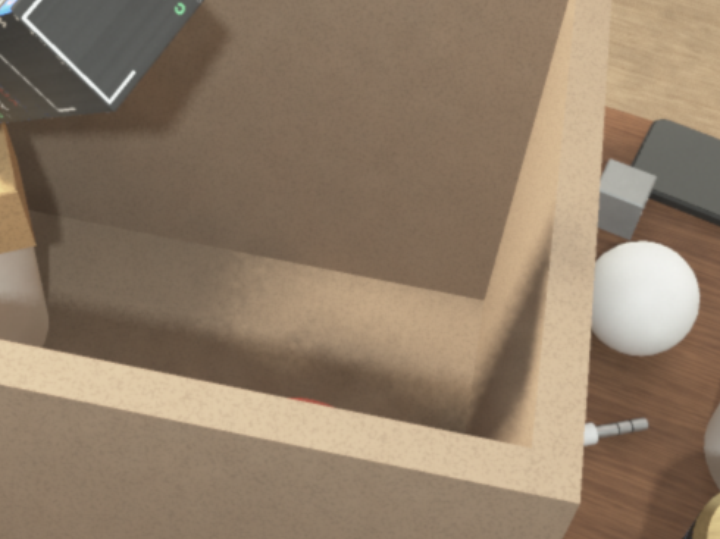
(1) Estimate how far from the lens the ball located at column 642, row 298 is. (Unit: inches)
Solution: 21.8 in.
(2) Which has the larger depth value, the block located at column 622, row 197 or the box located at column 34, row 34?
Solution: The block.
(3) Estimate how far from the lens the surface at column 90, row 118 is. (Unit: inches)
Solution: 22.0 in.
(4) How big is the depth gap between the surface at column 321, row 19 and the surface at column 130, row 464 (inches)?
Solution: 7.0 in.
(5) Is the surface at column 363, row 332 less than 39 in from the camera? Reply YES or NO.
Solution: YES.
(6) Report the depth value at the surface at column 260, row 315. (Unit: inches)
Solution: 23.1 in.
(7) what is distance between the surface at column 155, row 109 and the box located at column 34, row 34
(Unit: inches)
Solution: 9.6 in.
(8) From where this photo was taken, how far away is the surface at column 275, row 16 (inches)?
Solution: 19.4 in.
